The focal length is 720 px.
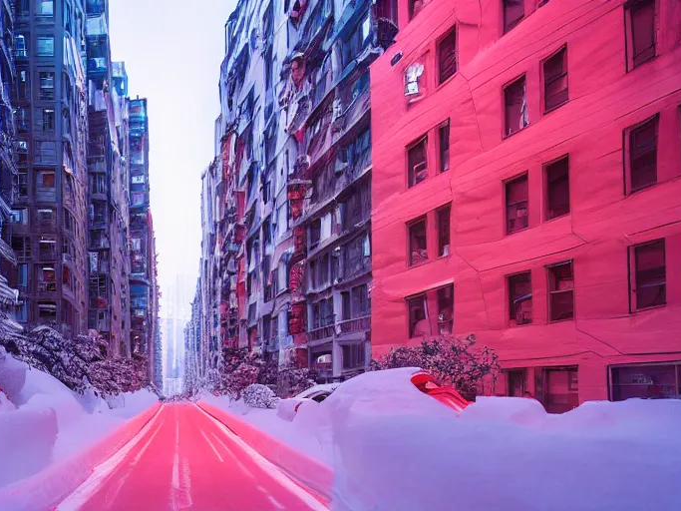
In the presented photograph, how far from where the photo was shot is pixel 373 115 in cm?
1925

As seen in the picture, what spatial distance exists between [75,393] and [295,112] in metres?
14.5

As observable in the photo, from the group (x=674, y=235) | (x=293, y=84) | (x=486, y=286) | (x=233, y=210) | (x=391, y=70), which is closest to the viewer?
(x=674, y=235)

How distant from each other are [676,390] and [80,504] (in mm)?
8658

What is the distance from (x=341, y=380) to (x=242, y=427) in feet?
23.2

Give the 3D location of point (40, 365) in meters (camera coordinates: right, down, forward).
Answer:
(-10.23, 3.76, 24.41)

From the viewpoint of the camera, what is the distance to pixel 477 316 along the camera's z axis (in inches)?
561

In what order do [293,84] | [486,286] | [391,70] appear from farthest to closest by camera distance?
[293,84] > [391,70] > [486,286]

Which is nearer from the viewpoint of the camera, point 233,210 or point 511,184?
point 511,184

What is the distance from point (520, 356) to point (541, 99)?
15.0 feet

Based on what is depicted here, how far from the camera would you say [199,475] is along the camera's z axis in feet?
46.7

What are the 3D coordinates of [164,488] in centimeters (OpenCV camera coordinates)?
(-306, 403, 1240)

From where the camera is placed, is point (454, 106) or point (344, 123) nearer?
point (454, 106)

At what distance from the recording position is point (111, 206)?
76983 mm

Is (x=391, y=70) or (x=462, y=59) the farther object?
(x=391, y=70)

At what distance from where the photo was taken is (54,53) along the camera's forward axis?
4983 cm

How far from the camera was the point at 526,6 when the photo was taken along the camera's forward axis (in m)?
13.0

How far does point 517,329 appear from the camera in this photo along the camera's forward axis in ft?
42.9

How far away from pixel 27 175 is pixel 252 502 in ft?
142

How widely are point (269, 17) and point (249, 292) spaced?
21.9 metres

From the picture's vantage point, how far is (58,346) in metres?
26.0

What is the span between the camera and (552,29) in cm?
1220

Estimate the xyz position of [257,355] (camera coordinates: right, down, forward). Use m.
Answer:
(-4.84, 5.86, 41.90)
